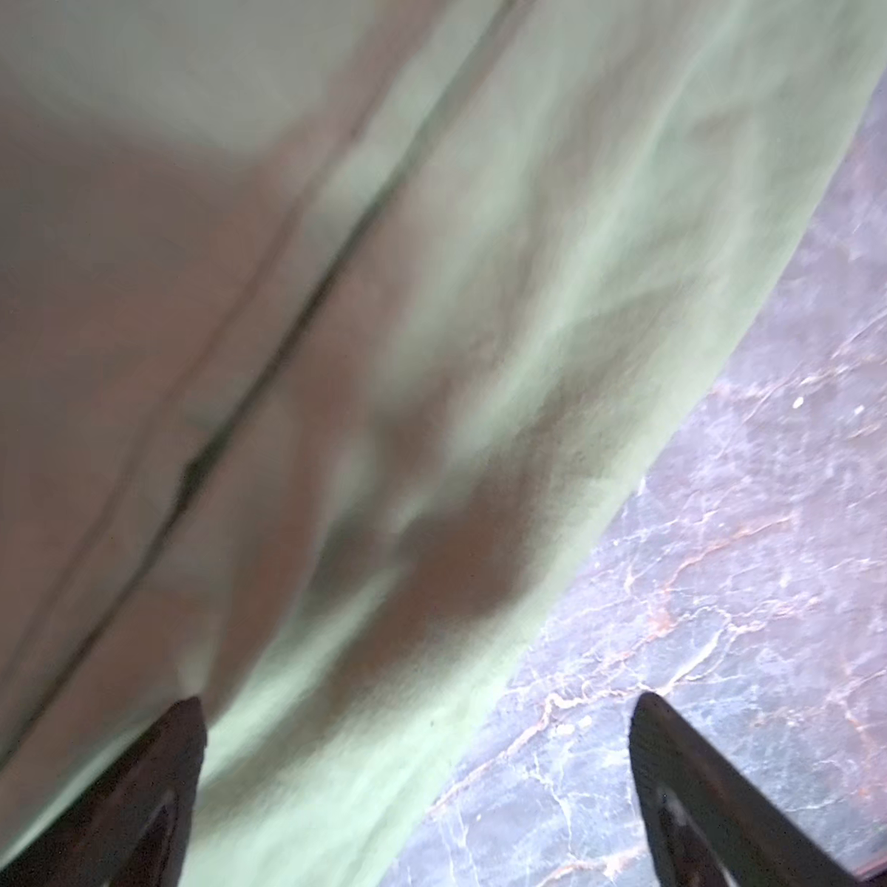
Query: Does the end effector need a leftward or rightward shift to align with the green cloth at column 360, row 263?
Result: Pretty sure it's left.
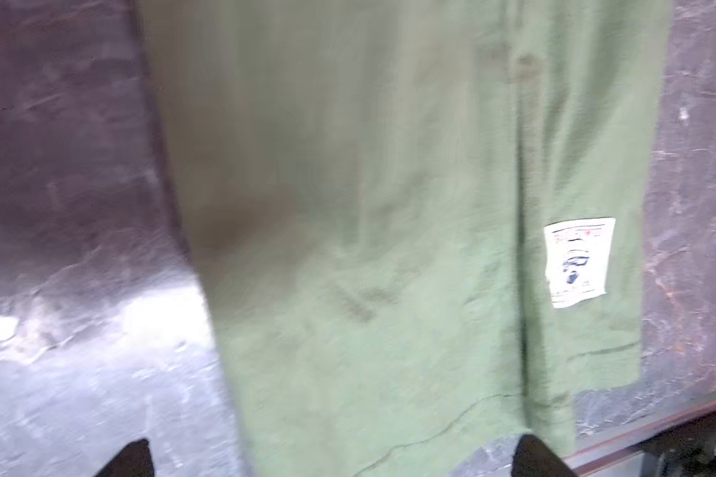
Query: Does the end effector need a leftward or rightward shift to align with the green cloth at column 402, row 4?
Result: Pretty sure it's right.
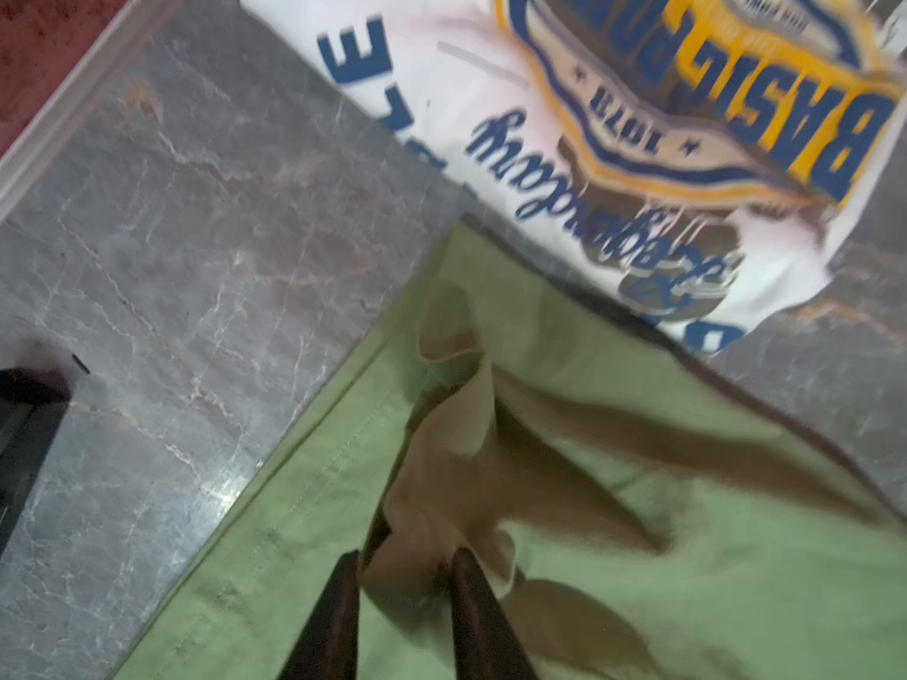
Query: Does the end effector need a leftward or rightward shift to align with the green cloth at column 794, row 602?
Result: Pretty sure it's right.
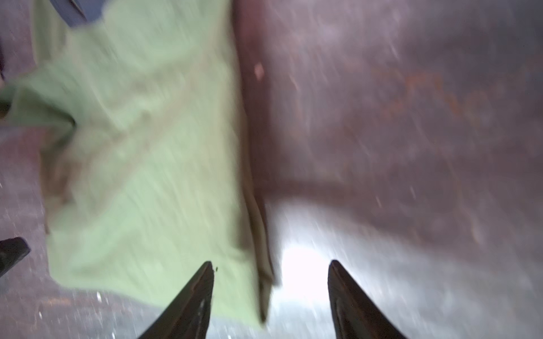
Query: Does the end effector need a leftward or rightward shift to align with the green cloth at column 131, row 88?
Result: Pretty sure it's left.
